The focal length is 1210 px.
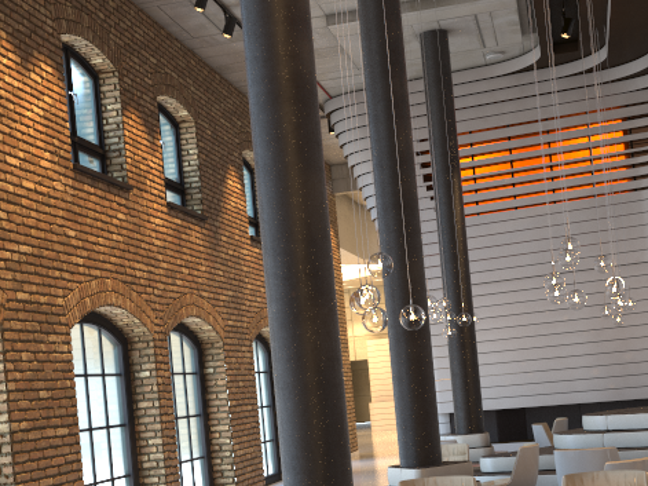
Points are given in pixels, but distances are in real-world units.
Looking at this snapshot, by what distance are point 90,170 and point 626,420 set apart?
6215 mm

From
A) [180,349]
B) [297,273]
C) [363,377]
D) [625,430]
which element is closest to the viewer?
[297,273]

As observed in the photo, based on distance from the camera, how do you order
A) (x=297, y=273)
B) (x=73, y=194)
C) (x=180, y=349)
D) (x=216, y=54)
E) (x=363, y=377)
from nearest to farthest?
1. (x=297, y=273)
2. (x=73, y=194)
3. (x=180, y=349)
4. (x=216, y=54)
5. (x=363, y=377)

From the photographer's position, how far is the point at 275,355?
6.42m

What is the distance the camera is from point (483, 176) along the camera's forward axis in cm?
1921

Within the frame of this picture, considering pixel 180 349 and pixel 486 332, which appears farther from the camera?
pixel 486 332

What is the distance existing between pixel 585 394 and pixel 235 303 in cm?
546

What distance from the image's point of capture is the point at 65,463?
35.6ft

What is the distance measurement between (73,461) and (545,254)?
31.8 feet

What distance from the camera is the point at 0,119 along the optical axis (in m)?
10.5

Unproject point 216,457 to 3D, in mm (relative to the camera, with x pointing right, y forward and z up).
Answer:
(-1458, 16270, -2918)

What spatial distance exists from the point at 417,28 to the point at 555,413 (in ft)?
22.3

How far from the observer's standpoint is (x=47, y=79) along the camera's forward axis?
11.6m

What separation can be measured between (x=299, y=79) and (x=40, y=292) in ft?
16.6

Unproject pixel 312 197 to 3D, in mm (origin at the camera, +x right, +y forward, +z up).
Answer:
(-62, 6460, 233)

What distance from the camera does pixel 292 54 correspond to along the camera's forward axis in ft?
21.4

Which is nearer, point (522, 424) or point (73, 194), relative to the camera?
point (73, 194)

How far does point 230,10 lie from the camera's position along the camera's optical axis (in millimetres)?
15097

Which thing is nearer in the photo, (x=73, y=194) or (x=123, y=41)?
(x=73, y=194)

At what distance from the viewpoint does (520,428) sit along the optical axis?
19568 millimetres

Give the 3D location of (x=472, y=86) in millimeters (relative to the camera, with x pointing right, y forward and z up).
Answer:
(2253, 19129, 2366)

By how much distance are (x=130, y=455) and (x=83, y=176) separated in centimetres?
327

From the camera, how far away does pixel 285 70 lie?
21.3 ft
